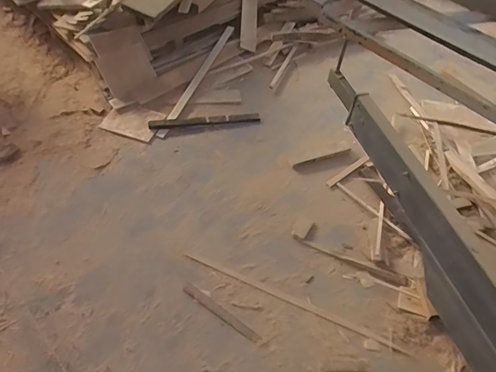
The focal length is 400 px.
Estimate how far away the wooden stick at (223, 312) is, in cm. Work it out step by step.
Edge pixels: (184, 285), (258, 340)
Real size ≈ 36.6 cm
Apparent size = √((258 - 184)² + (340 - 285)²) = 92 px
Distance from the camera = focal length · real size / apparent size = 400 · 36.6 / 92 = 159.1 cm
